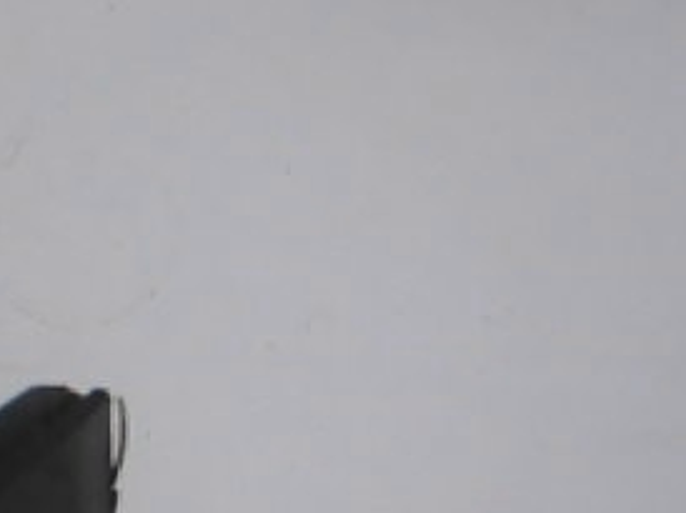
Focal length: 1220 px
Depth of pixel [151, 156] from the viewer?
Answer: 34.4 cm
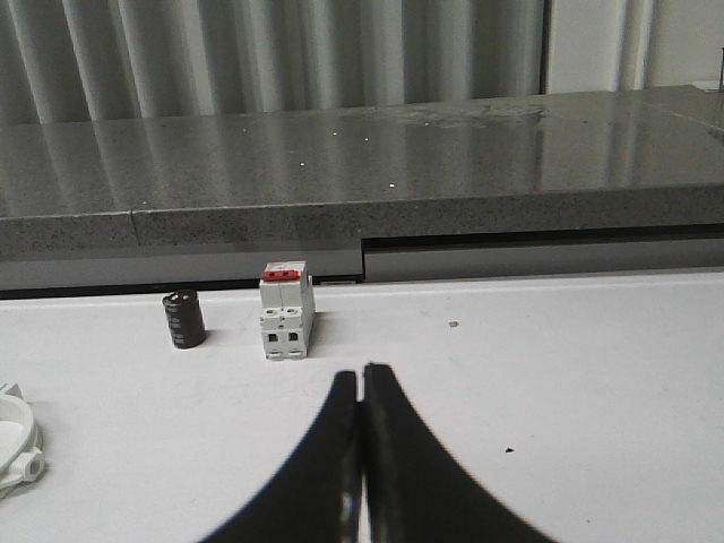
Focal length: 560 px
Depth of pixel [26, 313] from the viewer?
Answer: 59.0 cm
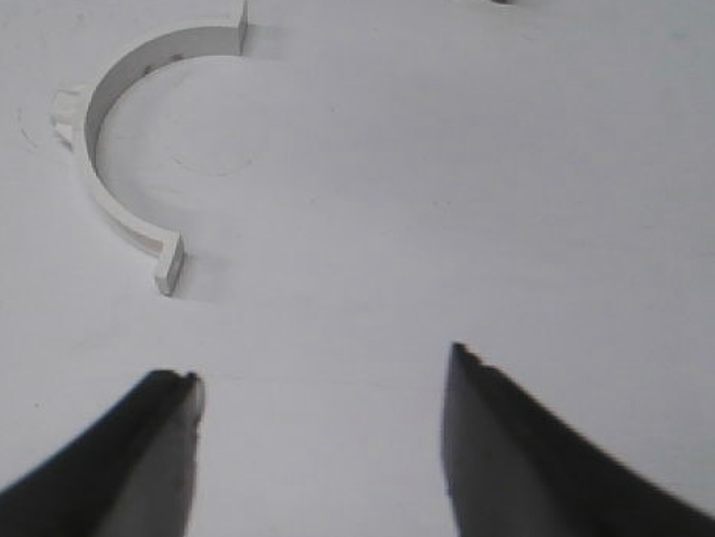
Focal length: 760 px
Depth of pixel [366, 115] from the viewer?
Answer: 36.4 cm
